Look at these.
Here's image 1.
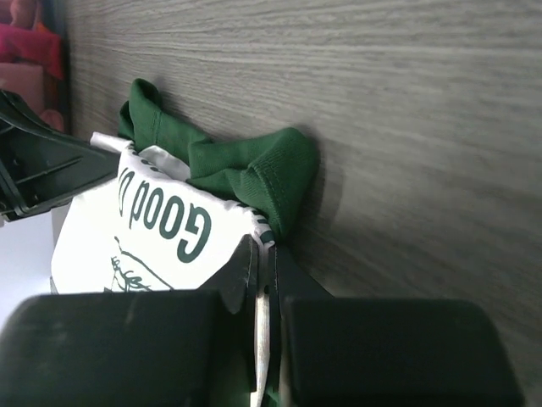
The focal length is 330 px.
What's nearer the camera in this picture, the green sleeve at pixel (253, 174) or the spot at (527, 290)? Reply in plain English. The spot at (527, 290).
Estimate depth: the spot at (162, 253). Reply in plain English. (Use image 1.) I'd say 6.7 inches.
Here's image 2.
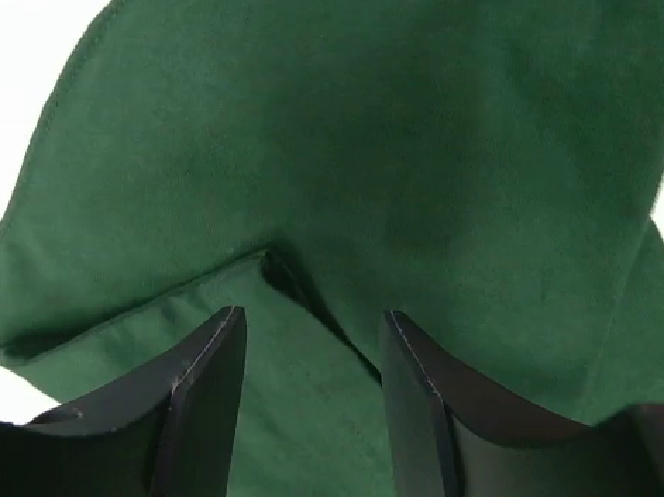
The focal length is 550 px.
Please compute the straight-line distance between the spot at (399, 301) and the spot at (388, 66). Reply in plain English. Around 2.7 inches.
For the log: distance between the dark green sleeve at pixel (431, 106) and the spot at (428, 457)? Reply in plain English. Roughly 3.7 inches in a straight line.
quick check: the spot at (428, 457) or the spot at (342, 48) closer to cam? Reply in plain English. Pretty sure it's the spot at (428, 457).
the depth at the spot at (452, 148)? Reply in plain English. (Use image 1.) 3.7 inches or so.
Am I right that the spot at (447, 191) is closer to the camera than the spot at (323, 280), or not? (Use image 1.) Yep.
